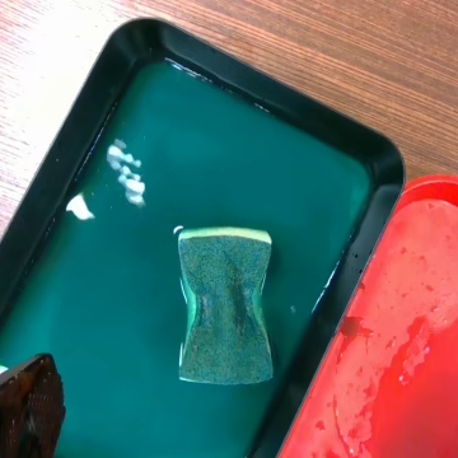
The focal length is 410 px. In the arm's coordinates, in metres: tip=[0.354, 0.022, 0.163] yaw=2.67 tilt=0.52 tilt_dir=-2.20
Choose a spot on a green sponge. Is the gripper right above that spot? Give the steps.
Green sponge: pixel (227, 305)
Going straight down, the gripper lands at: (245, 303)
Offset right in the image ~ -0.010 m
Offset up in the image ~ -0.002 m
Image right, in the arm's axes = (cos(yaw), sin(yaw)) = (cos(2.67), sin(2.67)) = (-0.891, 0.454)
Image up, in the arm's axes = (-sin(yaw), cos(yaw)) = (-0.454, -0.891)
Move = offset right * image right + offset up * image up = -0.010 * (-0.891, 0.454) + (-0.002) * (-0.454, -0.891) = (0.010, -0.003) m
New position = tip + move = (0.354, 0.022) + (0.010, -0.003) = (0.364, 0.019) m
Length of the move = sqrt(0.010**2 + (-0.003)**2) = 0.010 m
Lined up (within 0.02 m)? 0.010 < 0.02, so yes
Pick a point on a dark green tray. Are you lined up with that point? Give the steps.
Dark green tray: pixel (141, 255)
Going straight down, the gripper lands at: (245, 303)
Offset right in the image ~ -0.064 m
Offset up in the image ~ 0.027 m
Image right, in the arm's axes = (cos(yaw), sin(yaw)) = (cos(2.67), sin(2.67)) = (-0.891, 0.454)
Image up, in the arm's axes = (-sin(yaw), cos(yaw)) = (-0.454, -0.891)
Move = offset right * image right + offset up * image up = -0.064 * (-0.891, 0.454) + 0.027 * (-0.454, -0.891) = (0.045, -0.053) m
New position = tip + move = (0.354, 0.022) + (0.045, -0.053) = (0.399, -0.031) m
Length of the move = sqrt(0.045**2 + (-0.053)**2) = 0.070 m
Lined up (within 0.02 m)? 0.070 >= 0.02, so no
